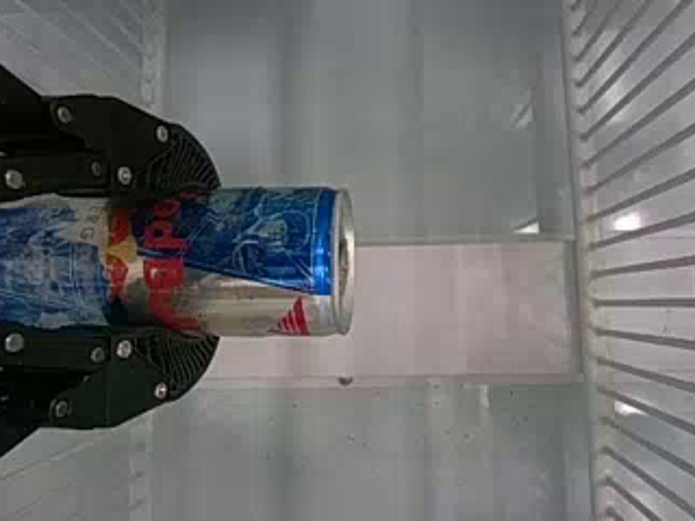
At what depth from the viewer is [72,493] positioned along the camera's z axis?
0.272 m

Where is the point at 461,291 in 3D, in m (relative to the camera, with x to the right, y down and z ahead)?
(0.073, 0.020, 0.296)

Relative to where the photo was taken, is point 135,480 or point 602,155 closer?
point 602,155

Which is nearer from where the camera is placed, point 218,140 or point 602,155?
point 602,155

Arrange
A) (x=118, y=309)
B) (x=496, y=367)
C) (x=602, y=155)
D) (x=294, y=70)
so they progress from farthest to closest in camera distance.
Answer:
(x=294, y=70)
(x=496, y=367)
(x=602, y=155)
(x=118, y=309)

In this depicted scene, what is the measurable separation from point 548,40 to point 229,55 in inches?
8.62

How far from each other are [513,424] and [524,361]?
41 millimetres

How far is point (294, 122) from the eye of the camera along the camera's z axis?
327 mm

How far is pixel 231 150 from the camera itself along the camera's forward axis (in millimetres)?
331

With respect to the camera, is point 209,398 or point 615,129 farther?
point 209,398

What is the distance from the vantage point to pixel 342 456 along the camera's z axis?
1.001 ft

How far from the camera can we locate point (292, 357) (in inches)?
12.12

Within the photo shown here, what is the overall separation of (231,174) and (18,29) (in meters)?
0.135

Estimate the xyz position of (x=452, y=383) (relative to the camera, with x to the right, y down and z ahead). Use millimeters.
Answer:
(67, 78, 296)

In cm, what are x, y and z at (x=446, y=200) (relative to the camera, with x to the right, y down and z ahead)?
(6.6, -3.9, 30.9)

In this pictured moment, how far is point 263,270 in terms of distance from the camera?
0.150 m

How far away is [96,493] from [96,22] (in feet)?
0.928

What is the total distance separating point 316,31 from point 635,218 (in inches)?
9.61

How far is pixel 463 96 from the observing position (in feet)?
1.023

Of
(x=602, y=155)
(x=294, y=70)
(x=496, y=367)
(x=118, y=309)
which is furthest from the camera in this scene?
(x=294, y=70)

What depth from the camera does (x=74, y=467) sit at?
0.272 m

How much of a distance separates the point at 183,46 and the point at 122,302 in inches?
9.88

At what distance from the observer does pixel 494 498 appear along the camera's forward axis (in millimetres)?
291
